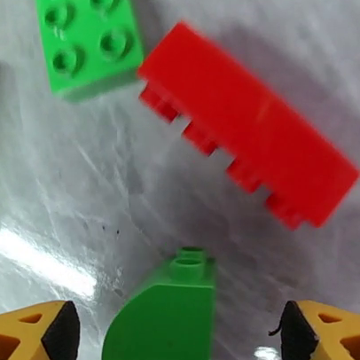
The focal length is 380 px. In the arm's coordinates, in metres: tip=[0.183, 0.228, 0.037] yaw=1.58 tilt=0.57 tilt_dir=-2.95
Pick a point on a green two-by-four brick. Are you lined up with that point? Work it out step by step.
Green two-by-four brick: at (82, 4)
Spot straight below the gripper: (183, 319)
Gap right in the picture ≈ -0.033 m
Gap up in the picture ≈ 0.092 m
Picture right, in the arm's axes = (cos(yaw), sin(yaw)) = (cos(1.58), sin(1.58)) = (-0.009, 1.000)
Picture up, in the arm's axes = (-sin(yaw), cos(yaw)) = (-1.000, -0.009)
Move = gap right × picture right + gap up × picture up = -0.033 × (-0.009, 1.000) + 0.092 × (-1.000, -0.009) = (-0.092, -0.034) m
Goal = tip + move = (0.183, 0.228) + (-0.092, -0.034) = (0.091, 0.194) m
Length of the move = √((-0.092)² + (-0.034)²) = 0.098 m
Lined up (within 0.02 m)? 0.098 ≥ 0.02, so no
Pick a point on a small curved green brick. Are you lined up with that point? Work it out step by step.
Small curved green brick: at (163, 317)
Spot straight below the gripper: (183, 319)
Gap right in the picture ≈ -0.005 m
Gap up in the picture ≈ 0.001 m
Picture right, in the arm's axes = (cos(yaw), sin(yaw)) = (cos(1.58), sin(1.58)) = (-0.009, 1.000)
Picture up, in the arm's axes = (-sin(yaw), cos(yaw)) = (-1.000, -0.009)
Move = gap right × picture right + gap up × picture up = -0.005 × (-0.009, 1.000) + 0.001 × (-1.000, -0.009) = (-0.001, -0.005) m
Goal = tip + move = (0.183, 0.228) + (-0.001, -0.005) = (0.182, 0.223) m
Length of the move = √((-0.001)² + (-0.005)²) = 0.005 m
Lined up (within 0.02 m)? 0.005 < 0.02, so yes
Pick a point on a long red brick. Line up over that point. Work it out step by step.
Long red brick: at (245, 124)
Spot straight below the gripper: (183, 319)
Gap right in the picture ≈ 0.015 m
Gap up in the picture ≈ 0.052 m
Picture right, in the arm's axes = (cos(yaw), sin(yaw)) = (cos(1.58), sin(1.58)) = (-0.009, 1.000)
Picture up, in the arm's axes = (-sin(yaw), cos(yaw)) = (-1.000, -0.009)
Move = gap right × picture right + gap up × picture up = 0.015 × (-0.009, 1.000) + 0.052 × (-1.000, -0.009) = (-0.052, 0.015) m
Goal = tip + move = (0.183, 0.228) + (-0.052, 0.015) = (0.131, 0.243) m
Length of the move = √((-0.052)² + 0.015²) = 0.054 m
Lined up before moving (within 0.02 m)? 0.054 ≥ 0.02, so no
